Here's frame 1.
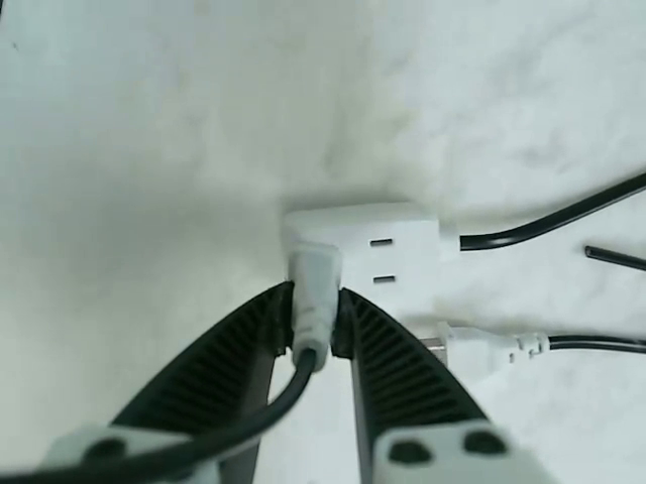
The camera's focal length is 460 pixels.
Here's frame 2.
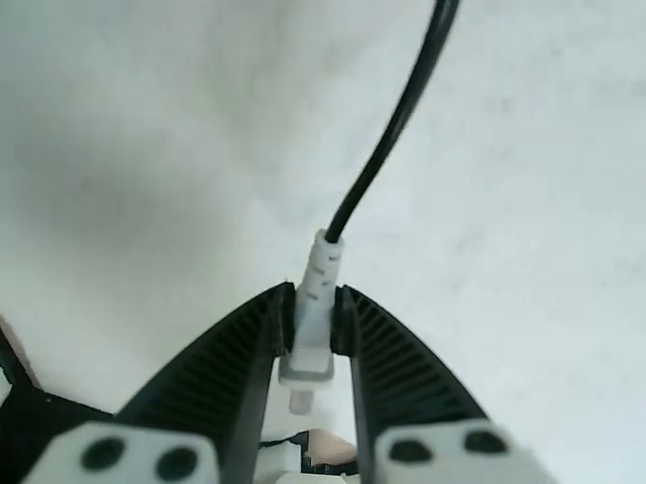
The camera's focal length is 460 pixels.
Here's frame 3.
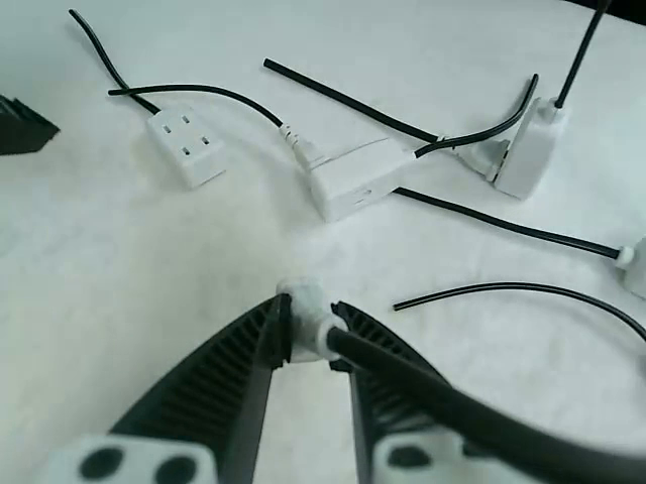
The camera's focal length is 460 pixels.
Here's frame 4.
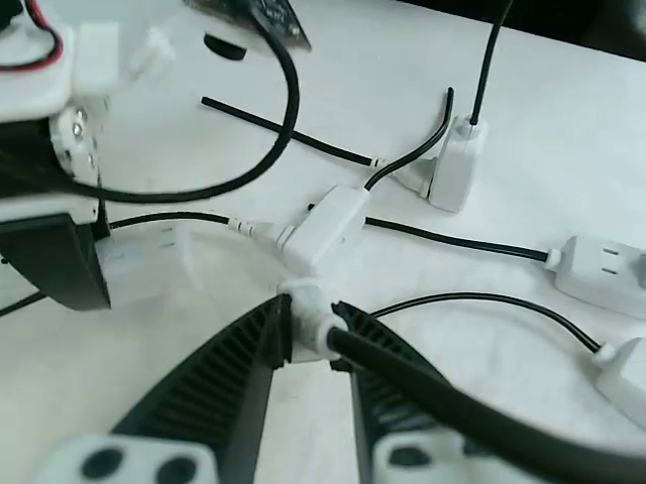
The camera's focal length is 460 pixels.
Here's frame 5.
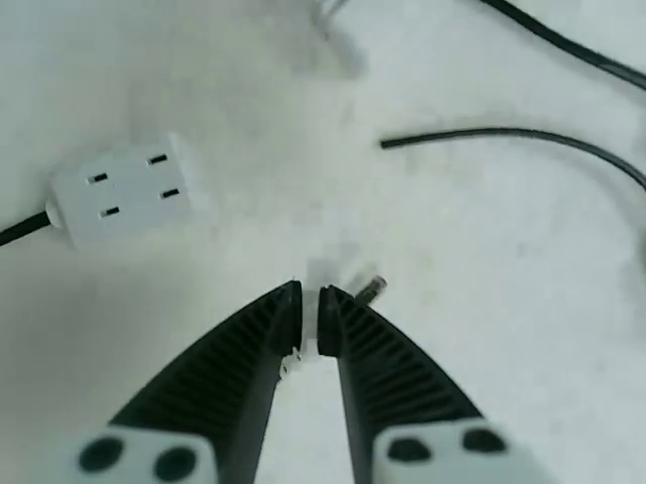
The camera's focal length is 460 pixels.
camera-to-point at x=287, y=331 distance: 12.5cm
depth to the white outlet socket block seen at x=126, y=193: 18.3cm
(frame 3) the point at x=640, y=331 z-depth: 21.0cm
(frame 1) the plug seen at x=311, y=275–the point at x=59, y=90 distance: 9.6cm
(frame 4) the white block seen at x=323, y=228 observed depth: 22.9cm
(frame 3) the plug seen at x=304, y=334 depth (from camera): 12.1cm
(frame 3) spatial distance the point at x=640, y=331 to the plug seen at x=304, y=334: 17.7cm
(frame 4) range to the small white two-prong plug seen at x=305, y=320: 12.1cm
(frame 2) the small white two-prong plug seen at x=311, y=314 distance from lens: 12.7cm
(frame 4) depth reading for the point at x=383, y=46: 35.0cm
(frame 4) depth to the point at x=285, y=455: 19.9cm
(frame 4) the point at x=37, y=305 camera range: 24.3cm
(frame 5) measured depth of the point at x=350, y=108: 18.3cm
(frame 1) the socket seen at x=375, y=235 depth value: 14.5cm
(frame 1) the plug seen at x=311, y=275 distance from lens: 12.8cm
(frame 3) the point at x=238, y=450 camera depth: 8.3cm
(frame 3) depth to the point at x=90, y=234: 25.4cm
